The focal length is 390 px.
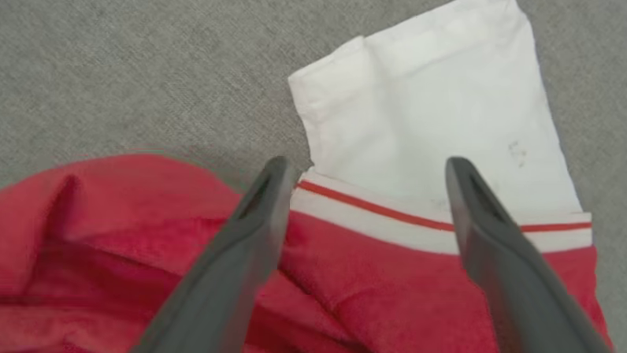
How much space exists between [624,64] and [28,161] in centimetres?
29.5

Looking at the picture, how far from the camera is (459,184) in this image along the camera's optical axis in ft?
0.302

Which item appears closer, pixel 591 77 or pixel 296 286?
pixel 296 286

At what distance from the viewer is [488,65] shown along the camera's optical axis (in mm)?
175

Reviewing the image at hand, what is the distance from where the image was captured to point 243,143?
17.3 centimetres

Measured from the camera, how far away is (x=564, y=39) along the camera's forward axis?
18.5 centimetres

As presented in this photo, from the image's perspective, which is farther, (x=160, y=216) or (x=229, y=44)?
(x=229, y=44)

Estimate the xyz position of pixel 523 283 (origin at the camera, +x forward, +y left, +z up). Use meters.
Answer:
(0.068, -0.038, -0.020)

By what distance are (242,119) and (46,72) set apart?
7.9 centimetres

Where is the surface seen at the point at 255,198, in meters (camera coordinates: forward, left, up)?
(0.094, 0.013, -0.005)

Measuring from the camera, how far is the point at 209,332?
6.8 centimetres

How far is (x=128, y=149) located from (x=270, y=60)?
0.070 m

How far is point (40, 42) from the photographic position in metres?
0.164

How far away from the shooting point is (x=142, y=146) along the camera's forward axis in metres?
0.171

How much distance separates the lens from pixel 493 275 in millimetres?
75

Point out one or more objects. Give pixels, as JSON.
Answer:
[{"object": "garment", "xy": [406, 292]}]

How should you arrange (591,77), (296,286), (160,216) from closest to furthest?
(160,216) < (296,286) < (591,77)
